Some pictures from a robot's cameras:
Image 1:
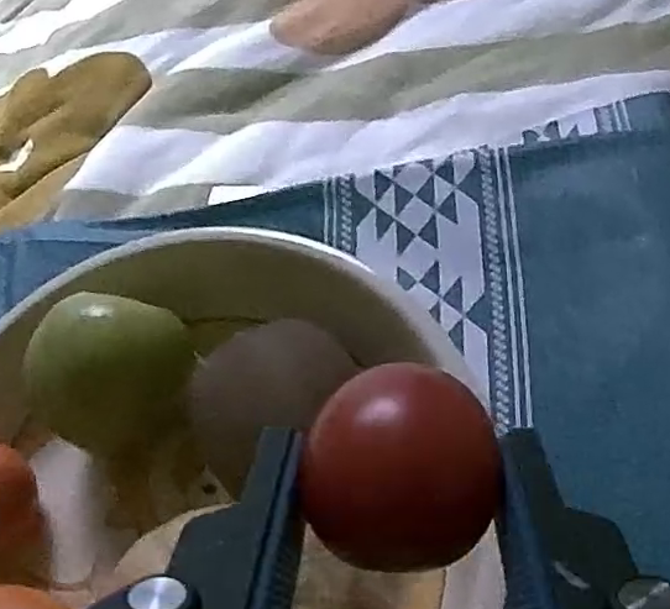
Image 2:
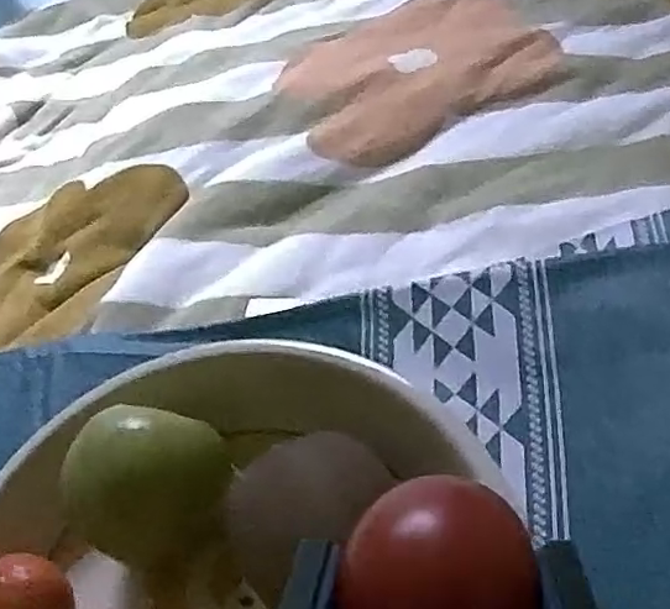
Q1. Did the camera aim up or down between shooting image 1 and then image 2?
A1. Up.

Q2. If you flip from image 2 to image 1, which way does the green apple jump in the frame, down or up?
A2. Up.

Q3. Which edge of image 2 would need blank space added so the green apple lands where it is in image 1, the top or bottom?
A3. Bottom.

